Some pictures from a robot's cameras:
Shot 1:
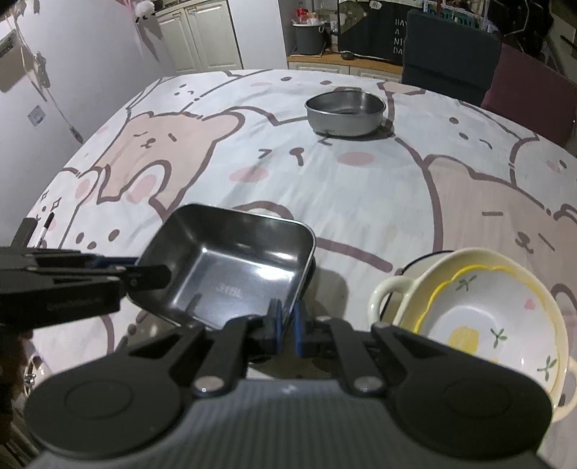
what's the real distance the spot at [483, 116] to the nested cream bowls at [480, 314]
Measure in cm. around 43.2 cm
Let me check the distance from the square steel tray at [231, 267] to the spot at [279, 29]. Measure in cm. around 215.0 cm
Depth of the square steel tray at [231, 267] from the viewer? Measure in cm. around 23.0 cm
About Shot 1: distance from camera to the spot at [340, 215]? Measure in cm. around 29.4 cm
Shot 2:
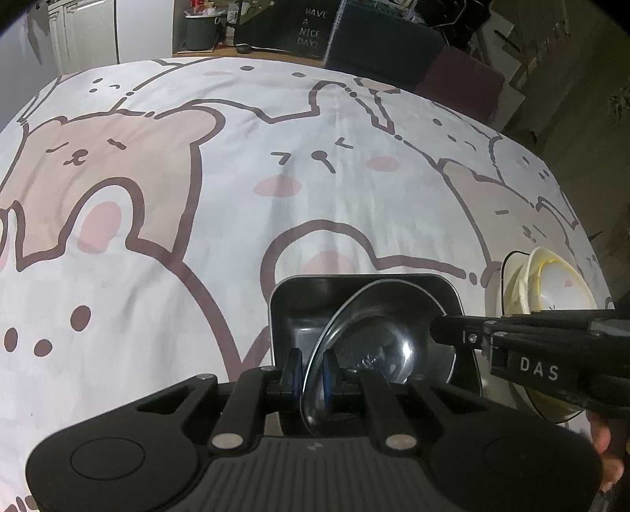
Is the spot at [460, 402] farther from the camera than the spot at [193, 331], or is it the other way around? the spot at [193, 331]
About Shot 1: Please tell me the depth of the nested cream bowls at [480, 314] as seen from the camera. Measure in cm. around 18.5 cm
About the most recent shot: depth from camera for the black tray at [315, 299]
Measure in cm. around 19.0 cm
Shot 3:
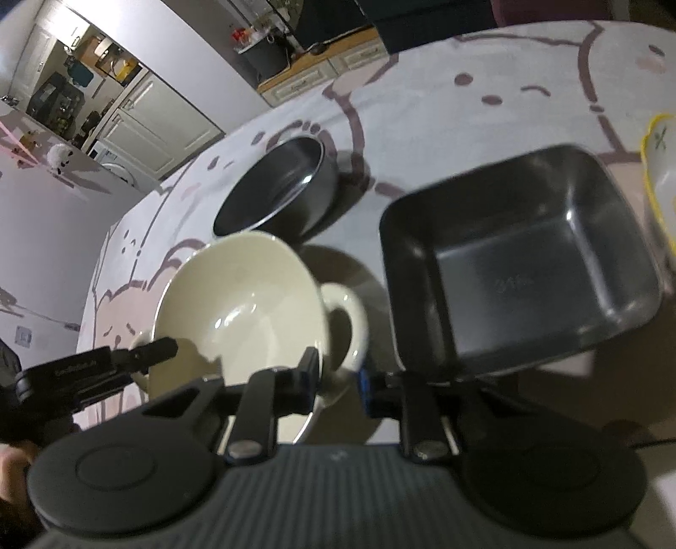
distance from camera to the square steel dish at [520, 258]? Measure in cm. around 16.7 cm
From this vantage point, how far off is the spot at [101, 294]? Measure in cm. around 50.0 cm
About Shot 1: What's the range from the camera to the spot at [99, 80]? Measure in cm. around 67.4 cm
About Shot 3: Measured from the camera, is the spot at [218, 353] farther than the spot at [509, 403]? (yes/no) yes
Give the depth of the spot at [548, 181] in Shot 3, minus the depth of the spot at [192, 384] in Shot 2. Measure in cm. 5.9 cm
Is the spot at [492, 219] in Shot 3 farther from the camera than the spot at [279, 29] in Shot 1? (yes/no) no
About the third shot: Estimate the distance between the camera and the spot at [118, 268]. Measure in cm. around 48.6 cm
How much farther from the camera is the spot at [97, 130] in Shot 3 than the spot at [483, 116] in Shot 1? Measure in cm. 137.5 cm
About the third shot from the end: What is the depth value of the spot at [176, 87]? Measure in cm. around 56.6 cm
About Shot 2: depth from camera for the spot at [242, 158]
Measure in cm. around 28.1 cm
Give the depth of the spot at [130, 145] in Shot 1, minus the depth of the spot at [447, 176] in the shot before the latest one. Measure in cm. 8.2 cm
